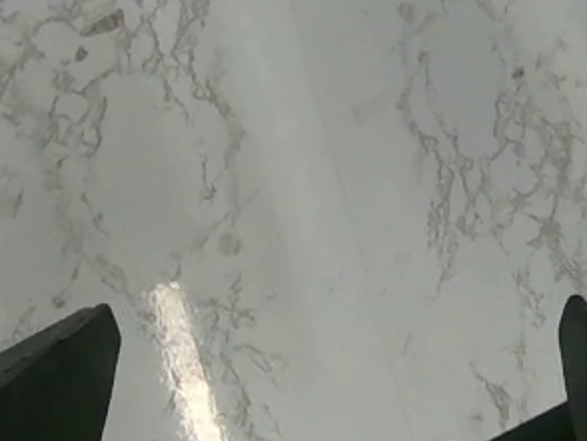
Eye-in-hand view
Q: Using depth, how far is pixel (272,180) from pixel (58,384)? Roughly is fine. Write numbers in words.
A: Thirty-four centimetres
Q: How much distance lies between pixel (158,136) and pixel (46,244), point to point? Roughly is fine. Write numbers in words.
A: Eight centimetres
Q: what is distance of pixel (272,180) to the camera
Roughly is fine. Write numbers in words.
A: Forty-five centimetres
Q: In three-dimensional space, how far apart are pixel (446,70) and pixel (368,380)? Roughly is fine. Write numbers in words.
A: Twenty-one centimetres
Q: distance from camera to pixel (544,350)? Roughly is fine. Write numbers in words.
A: Fifty-two centimetres
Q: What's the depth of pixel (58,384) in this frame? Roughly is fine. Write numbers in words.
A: Twelve centimetres
